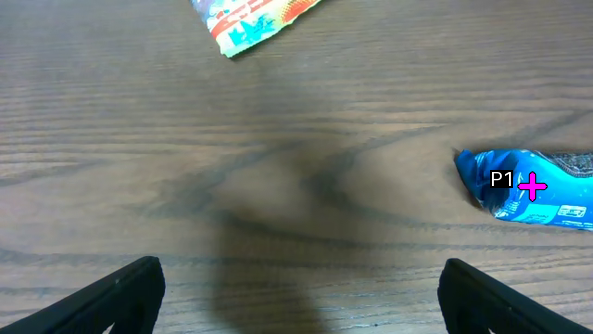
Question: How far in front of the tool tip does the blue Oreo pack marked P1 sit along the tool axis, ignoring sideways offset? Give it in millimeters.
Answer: around 72 mm

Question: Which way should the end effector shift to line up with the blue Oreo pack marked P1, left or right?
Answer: right

